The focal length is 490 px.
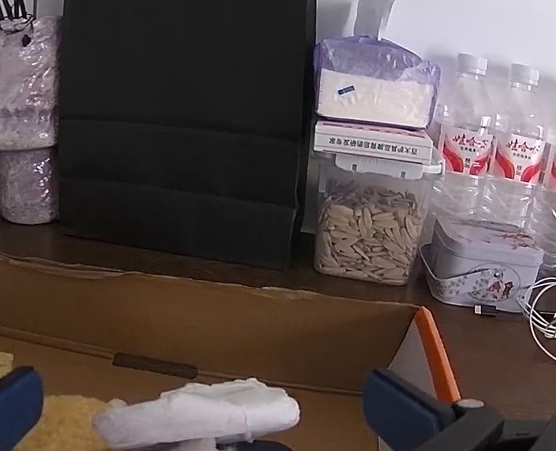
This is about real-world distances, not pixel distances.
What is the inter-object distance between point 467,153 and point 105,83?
367 millimetres

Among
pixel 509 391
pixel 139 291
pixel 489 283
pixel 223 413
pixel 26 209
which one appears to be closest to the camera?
pixel 223 413

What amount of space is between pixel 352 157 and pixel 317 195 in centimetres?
8.0

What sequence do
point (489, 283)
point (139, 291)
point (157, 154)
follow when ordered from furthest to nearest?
1. point (157, 154)
2. point (489, 283)
3. point (139, 291)

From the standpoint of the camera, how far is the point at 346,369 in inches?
11.76

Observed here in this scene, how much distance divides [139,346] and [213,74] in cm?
25.2

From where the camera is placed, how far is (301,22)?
1.293 feet

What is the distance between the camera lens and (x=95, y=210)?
1.623 feet

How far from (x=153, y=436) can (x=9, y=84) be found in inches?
17.68

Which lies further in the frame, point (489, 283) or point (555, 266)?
point (555, 266)

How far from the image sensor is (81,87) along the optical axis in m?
0.457

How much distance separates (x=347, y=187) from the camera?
1.434 feet

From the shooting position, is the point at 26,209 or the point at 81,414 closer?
the point at 81,414

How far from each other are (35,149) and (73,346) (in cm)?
27.9

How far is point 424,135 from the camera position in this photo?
0.393 m

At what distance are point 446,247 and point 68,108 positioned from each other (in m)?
0.395

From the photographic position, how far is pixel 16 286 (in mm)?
301

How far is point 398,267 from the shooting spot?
454 millimetres

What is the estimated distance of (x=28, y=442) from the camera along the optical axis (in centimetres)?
16.5

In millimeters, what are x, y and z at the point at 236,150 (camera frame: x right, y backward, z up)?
(-37, -447, 68)

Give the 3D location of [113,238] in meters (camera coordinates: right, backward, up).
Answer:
(-0.172, -0.499, -0.013)

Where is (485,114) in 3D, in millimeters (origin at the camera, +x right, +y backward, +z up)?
(217, -473, 115)

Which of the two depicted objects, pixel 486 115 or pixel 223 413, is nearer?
pixel 223 413
